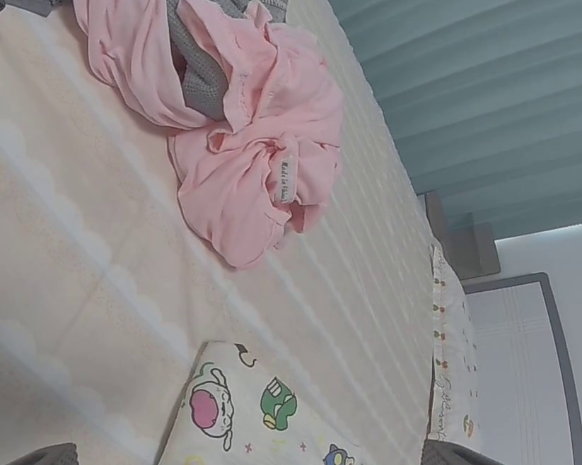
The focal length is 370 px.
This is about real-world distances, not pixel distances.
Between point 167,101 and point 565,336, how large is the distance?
1605mm

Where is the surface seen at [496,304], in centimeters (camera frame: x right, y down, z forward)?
(90.0, 29.3, 148.1)

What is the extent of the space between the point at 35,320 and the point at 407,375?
2.522 feet

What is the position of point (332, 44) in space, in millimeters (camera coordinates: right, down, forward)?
(117, -497, 929)

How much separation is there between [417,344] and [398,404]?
0.827 feet

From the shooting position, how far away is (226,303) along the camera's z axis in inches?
12.39

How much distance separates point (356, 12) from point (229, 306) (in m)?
1.338

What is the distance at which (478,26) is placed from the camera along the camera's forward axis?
120.2cm

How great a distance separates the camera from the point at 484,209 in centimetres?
172.2

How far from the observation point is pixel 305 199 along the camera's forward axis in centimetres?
34.0

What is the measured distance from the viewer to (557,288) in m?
1.413

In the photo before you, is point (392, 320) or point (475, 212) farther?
point (475, 212)

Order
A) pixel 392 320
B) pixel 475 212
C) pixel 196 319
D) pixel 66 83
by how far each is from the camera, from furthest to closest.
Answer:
pixel 475 212 > pixel 392 320 > pixel 196 319 > pixel 66 83

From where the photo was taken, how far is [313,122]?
0.343 m

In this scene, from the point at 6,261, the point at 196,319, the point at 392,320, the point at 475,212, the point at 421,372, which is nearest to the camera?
the point at 6,261

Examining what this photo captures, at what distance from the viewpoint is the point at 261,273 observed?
0.373 metres

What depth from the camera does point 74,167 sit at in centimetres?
21.6

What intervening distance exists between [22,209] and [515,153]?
1.766 meters

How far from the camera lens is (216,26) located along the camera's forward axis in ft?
0.762

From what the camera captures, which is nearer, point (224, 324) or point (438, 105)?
point (224, 324)

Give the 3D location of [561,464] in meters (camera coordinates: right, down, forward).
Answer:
(0.876, 0.695, 0.881)

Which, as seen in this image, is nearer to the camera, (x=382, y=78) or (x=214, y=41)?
(x=214, y=41)

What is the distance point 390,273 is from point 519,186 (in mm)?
1189
